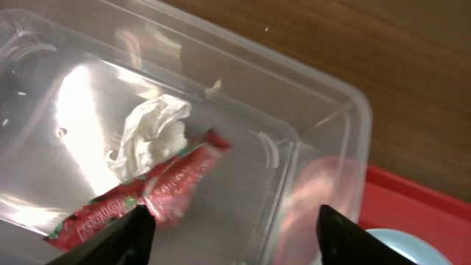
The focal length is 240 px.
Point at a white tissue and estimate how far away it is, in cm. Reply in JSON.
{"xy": [154, 140], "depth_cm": 19.2}
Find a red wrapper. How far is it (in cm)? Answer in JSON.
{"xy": [163, 188], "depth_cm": 19.4}
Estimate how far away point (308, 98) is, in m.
0.170
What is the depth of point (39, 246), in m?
0.191
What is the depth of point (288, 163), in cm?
23.8
